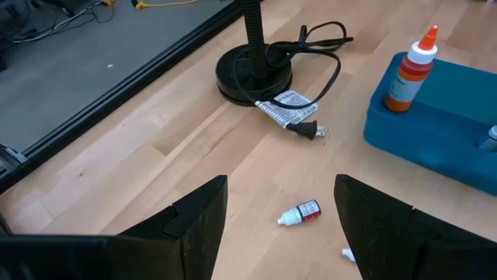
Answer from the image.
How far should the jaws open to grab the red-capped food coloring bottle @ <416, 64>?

Close to 1.4 inches.

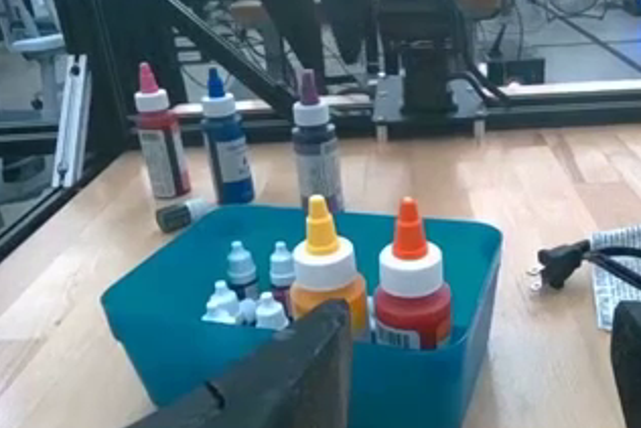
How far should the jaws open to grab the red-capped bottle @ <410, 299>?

Close to 1.0 inches.

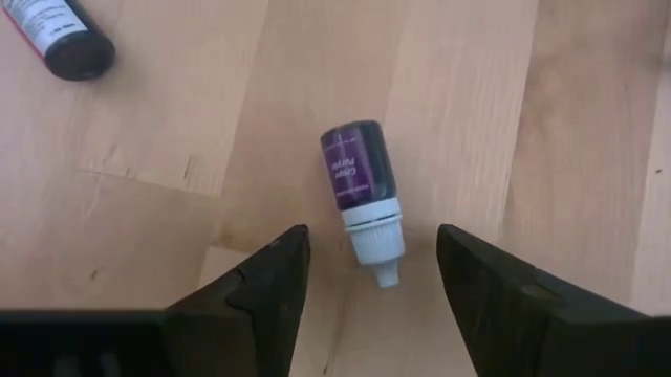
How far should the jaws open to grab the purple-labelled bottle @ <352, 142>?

Close to 0.6 inches.

